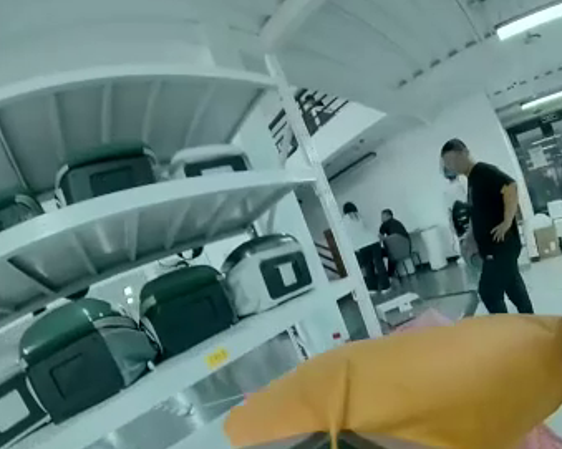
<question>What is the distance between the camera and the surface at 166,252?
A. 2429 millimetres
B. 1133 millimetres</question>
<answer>B.</answer>
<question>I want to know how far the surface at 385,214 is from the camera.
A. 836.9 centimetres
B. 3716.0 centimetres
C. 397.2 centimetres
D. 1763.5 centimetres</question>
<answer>C.</answer>
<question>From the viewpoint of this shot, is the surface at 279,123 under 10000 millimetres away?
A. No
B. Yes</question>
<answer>B.</answer>
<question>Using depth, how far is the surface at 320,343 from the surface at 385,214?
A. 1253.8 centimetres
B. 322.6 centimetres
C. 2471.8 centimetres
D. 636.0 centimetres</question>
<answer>B.</answer>
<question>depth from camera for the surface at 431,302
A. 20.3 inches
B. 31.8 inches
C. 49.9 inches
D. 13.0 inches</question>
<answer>C.</answer>
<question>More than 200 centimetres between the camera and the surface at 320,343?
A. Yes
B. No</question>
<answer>B.</answer>
